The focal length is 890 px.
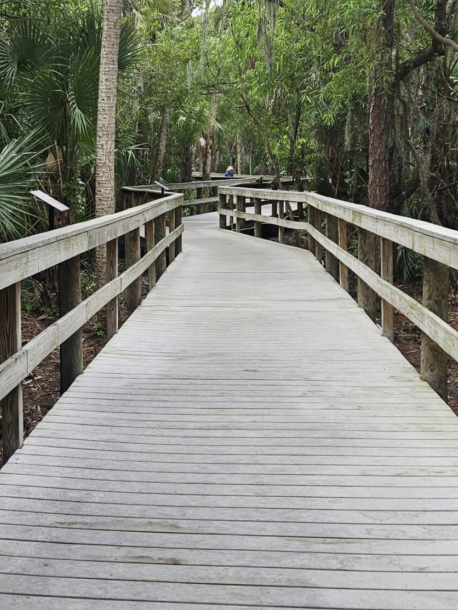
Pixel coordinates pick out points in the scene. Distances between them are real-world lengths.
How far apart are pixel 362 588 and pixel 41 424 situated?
219 centimetres

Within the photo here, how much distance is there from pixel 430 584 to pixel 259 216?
52.5 feet

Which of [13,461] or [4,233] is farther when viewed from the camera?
[4,233]

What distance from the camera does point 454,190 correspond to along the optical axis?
13.8 metres

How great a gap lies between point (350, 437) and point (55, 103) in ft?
23.1

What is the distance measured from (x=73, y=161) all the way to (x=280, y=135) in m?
11.5

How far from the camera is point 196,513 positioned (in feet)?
11.2

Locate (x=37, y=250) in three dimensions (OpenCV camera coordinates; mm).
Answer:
(-917, -265, 4196)

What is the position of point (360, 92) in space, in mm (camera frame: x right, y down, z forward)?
(2065, -3377, 14014)

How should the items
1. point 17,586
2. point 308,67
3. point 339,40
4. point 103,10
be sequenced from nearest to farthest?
1. point 17,586
2. point 103,10
3. point 339,40
4. point 308,67

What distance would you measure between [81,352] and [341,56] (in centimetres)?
903

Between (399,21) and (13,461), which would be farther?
(399,21)

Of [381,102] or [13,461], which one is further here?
[381,102]

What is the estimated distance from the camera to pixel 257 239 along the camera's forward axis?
18.2 meters

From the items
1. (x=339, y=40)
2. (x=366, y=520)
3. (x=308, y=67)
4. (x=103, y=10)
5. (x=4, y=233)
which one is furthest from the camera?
(x=308, y=67)

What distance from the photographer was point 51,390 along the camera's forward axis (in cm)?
787

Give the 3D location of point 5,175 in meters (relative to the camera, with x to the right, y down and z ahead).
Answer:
(-1.83, -1.06, 7.10)

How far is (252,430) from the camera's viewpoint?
4548 millimetres

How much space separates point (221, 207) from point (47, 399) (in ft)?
58.8

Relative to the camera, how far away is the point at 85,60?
34.8 ft

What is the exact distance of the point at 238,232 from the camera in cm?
2102

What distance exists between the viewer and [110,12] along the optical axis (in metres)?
10.2

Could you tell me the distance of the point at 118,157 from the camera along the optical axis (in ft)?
45.7
